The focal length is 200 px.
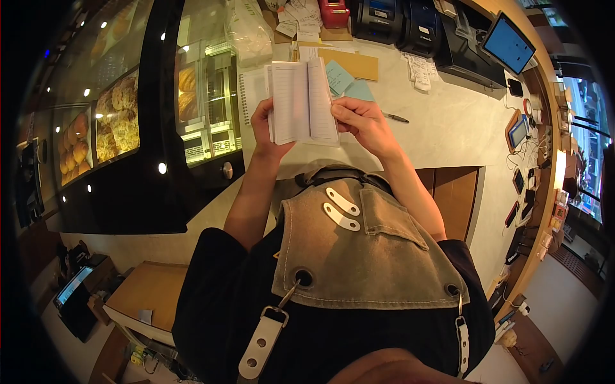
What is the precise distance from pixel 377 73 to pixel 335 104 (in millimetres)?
276

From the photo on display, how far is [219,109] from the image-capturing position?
55.2cm

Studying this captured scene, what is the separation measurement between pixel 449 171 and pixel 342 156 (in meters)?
0.790

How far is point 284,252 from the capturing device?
7.54 inches

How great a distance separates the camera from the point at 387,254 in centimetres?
22.8

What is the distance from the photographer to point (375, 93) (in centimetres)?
46.4

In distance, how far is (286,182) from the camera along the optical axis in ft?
1.693

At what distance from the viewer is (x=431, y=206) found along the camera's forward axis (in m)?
0.347

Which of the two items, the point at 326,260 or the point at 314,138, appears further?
the point at 314,138

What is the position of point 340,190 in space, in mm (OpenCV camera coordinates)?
(40, -5, 312)

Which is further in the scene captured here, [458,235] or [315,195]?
[458,235]

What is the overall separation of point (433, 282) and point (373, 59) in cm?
52.8

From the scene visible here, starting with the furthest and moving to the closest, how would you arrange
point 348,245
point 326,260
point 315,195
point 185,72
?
1. point 185,72
2. point 315,195
3. point 348,245
4. point 326,260

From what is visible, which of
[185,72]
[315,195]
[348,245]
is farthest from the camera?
[185,72]

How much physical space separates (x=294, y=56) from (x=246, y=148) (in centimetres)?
26.6

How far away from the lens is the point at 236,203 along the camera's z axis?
0.379 metres

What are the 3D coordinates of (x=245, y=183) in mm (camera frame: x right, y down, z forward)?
(-139, -19, 374)

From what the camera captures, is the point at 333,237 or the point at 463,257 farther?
the point at 463,257

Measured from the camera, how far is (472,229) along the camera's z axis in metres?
0.657

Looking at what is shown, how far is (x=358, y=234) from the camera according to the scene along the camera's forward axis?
10.16 inches

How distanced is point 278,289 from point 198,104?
43.2 cm

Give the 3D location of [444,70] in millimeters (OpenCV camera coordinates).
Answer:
(405, -388, 428)

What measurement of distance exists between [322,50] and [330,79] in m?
0.089
